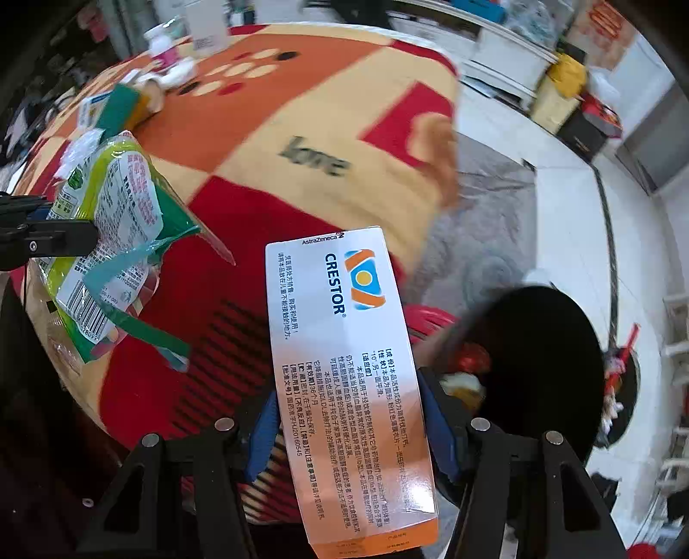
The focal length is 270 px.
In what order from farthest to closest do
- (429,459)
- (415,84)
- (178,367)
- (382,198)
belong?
(415,84), (382,198), (178,367), (429,459)

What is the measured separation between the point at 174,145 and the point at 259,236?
154mm

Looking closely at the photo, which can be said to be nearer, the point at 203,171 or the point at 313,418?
the point at 313,418

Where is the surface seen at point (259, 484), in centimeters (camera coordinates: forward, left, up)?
(12.0, 5.0, -10.2)

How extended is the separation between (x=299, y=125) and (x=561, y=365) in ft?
1.134

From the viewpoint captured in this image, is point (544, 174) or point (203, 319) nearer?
point (203, 319)

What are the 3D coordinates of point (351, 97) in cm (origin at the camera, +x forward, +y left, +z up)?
(19.7, -0.5, 19.8)

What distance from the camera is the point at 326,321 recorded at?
102mm

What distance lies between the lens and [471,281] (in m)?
0.685

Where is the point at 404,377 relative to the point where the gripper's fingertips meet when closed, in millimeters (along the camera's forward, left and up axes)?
(-32, -21, 9)

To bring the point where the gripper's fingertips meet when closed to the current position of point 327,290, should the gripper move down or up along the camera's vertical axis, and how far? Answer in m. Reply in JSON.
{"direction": "up", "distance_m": 0.042}

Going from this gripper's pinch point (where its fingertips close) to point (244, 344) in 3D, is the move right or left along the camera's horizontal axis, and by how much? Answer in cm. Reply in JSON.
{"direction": "left", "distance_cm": 5.8}

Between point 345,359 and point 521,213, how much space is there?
0.983 m

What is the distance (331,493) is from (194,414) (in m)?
0.095

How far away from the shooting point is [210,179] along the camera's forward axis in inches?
6.57

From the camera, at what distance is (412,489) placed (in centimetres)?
8.1

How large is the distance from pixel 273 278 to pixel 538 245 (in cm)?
96.7

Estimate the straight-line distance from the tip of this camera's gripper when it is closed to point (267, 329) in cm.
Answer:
5.3

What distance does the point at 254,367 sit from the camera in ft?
0.452

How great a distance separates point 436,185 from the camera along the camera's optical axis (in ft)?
0.602

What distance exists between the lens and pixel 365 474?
8.3 cm

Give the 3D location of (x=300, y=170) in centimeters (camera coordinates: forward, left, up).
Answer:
(17.0, 3.3, 9.6)

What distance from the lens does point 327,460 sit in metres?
0.086

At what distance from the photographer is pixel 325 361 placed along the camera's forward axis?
0.098 m

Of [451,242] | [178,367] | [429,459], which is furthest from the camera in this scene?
[451,242]

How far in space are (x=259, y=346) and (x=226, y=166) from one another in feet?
0.463

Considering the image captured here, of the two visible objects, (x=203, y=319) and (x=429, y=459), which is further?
(x=203, y=319)
